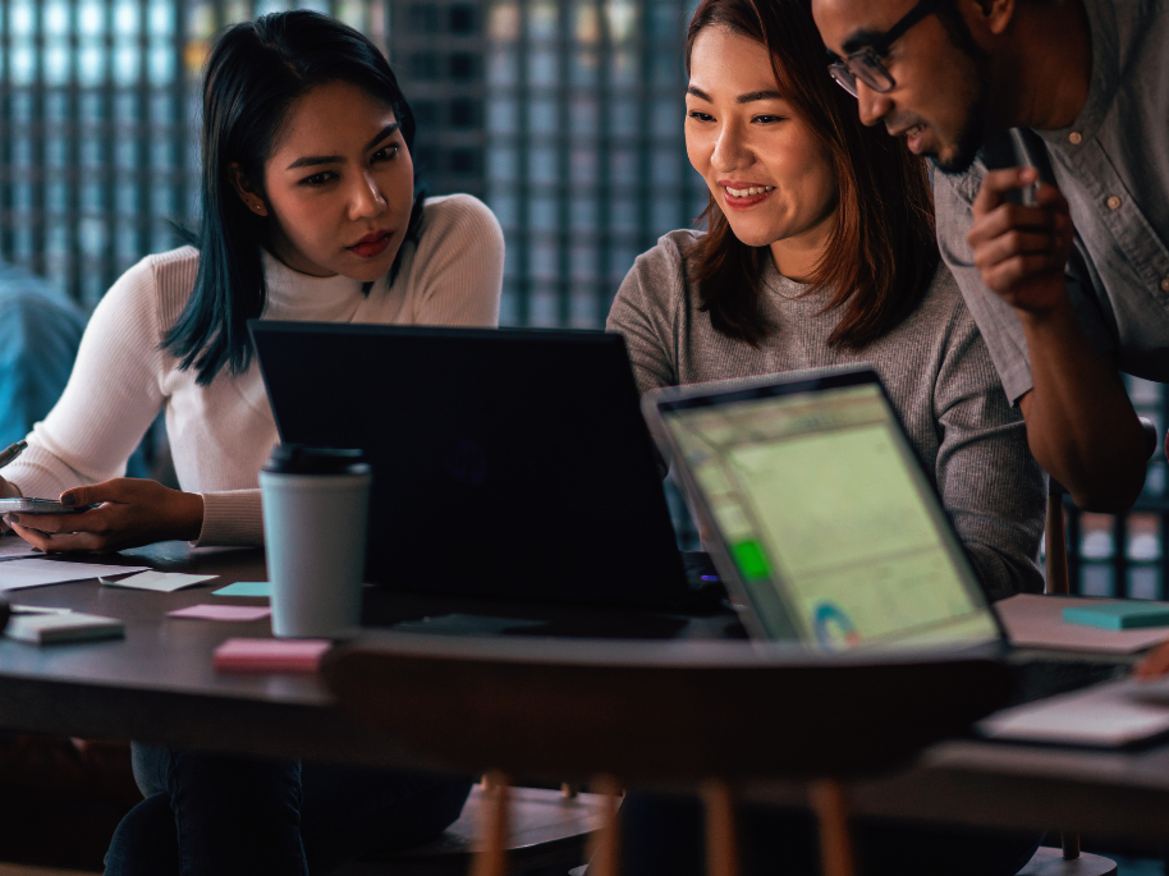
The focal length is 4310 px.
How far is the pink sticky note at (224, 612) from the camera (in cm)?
255.8
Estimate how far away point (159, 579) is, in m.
2.663
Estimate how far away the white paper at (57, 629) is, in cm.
249.6
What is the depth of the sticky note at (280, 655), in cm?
242.3
